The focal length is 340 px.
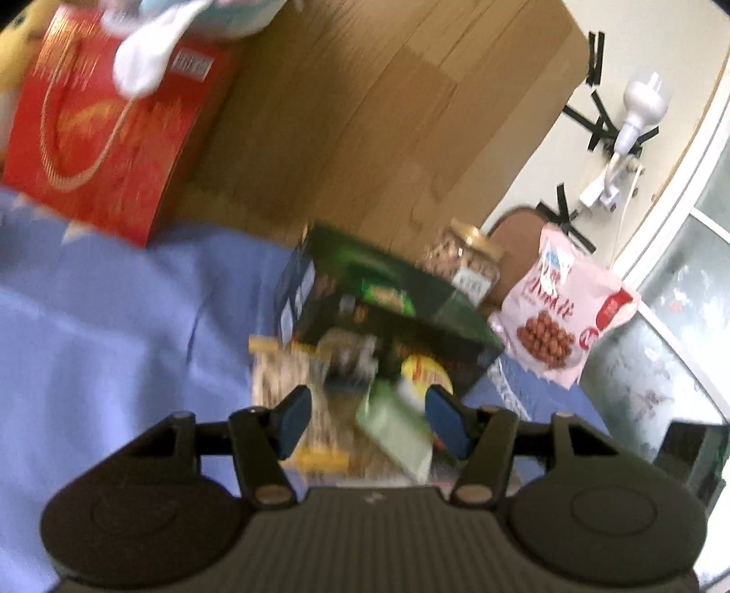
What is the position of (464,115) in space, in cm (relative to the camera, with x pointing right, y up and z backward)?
(11.9, 25.6, -37.5)

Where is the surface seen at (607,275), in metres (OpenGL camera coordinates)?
(0.403, 0.066, -0.483)

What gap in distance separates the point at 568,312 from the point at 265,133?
519 millimetres

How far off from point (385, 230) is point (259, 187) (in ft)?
0.603

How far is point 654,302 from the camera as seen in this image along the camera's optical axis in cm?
56.7

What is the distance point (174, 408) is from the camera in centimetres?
16.9

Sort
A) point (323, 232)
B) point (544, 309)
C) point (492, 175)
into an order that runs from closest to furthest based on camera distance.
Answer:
1. point (323, 232)
2. point (492, 175)
3. point (544, 309)

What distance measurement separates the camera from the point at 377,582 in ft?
0.126

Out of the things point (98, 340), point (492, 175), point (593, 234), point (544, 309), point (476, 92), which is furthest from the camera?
point (593, 234)

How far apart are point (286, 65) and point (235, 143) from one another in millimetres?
109

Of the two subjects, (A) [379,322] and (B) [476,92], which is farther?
(B) [476,92]

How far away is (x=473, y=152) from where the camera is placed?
0.414 metres

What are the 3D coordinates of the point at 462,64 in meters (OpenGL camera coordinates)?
(0.110, 0.306, -0.325)

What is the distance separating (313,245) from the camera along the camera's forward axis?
0.294 metres

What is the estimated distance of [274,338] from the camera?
0.902 ft

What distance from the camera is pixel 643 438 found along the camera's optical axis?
50.6 centimetres

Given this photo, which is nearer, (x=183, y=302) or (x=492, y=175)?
(x=183, y=302)

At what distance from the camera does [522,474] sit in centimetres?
29.9

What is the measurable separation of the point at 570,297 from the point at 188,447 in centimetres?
56.6

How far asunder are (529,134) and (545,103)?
0.058m

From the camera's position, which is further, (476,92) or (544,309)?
(544,309)

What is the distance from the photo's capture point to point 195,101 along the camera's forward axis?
0.656 feet

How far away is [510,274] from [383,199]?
26.4 centimetres
